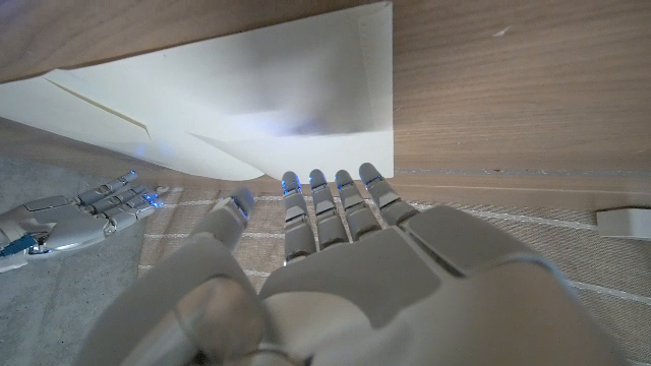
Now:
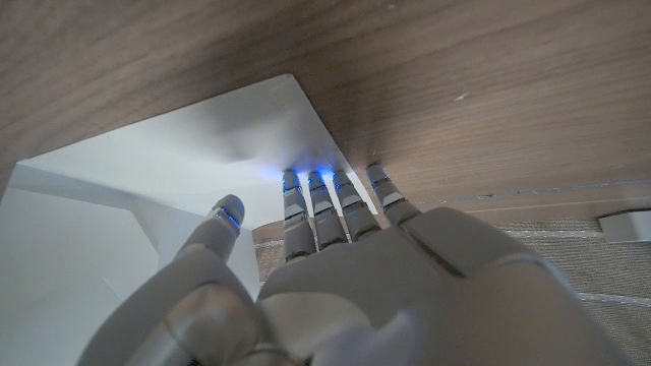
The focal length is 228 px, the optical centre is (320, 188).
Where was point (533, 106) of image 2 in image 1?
[577, 56]
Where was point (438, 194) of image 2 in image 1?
[446, 162]
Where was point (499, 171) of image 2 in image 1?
[515, 140]
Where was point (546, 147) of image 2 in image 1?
[573, 116]
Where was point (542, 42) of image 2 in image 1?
out of view
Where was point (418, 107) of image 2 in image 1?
[451, 40]
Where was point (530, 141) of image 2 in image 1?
[559, 106]
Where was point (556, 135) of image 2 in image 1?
[589, 101]
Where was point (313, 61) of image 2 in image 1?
out of view
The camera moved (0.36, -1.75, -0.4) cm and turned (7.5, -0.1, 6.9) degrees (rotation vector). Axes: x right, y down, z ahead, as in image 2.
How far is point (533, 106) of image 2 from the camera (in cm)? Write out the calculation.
Match in image 1: (577, 56)
Lens distortion: small, but non-square pixels can throw off triangulation
Depth: about 12.1 cm
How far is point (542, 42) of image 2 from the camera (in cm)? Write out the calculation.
Match in image 1: out of view, so can't triangulate
Depth: about 8.5 cm
